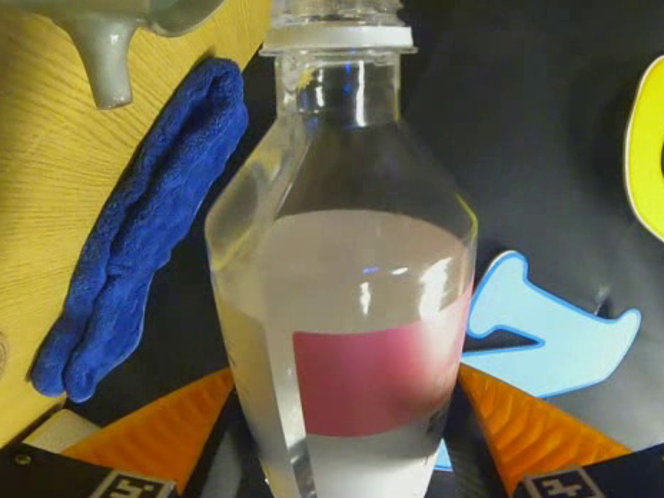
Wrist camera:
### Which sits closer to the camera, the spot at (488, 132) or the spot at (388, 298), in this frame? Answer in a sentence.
The nearer to the camera, of the spot at (488, 132) and the spot at (388, 298), is the spot at (388, 298).

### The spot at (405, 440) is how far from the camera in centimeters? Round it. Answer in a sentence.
The estimated depth of the spot at (405, 440) from the camera is 10cm.

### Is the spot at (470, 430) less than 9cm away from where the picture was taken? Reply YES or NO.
NO.

